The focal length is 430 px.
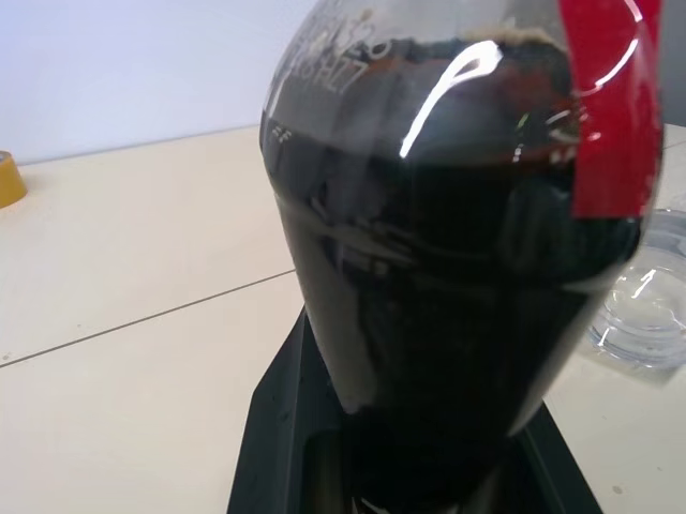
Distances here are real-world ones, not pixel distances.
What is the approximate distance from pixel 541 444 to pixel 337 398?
0.033 m

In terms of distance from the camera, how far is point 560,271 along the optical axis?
0.191 ft

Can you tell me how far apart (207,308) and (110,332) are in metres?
0.059

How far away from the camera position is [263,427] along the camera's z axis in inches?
2.40

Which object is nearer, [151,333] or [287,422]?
[287,422]

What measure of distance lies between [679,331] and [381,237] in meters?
0.284

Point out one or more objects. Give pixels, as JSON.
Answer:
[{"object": "dark drink", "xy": [429, 320]}]

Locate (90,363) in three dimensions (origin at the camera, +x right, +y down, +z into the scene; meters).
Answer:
(-0.145, 0.060, 0.240)

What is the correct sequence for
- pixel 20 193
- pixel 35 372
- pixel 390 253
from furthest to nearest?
pixel 20 193
pixel 35 372
pixel 390 253

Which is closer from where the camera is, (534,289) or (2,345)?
(534,289)

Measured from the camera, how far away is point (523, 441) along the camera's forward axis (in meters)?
0.066

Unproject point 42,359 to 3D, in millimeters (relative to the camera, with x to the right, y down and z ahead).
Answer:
(-176, 59, 244)

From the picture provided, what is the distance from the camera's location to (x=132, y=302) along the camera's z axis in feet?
0.941

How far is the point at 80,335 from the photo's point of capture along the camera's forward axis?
10.21 inches

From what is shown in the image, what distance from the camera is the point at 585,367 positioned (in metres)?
0.228

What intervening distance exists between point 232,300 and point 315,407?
23.5cm

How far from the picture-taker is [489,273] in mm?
49

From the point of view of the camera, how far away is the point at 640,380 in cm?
22.0
